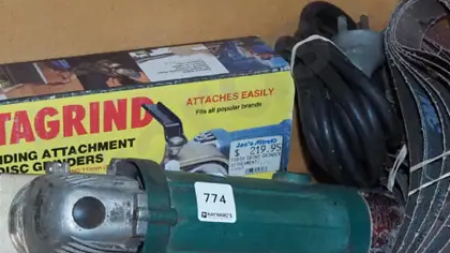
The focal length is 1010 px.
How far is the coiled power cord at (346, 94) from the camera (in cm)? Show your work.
Opposite edges: (319, 0), (360, 187)
Real size ≈ 14.2 cm
Size in pixels = sqrt((360 - 319)^2 + (187 - 0)^2) = 191 px
Depth = focal length * real size / size in pixels = 1010 * 14.2 / 191 = 75.1 cm
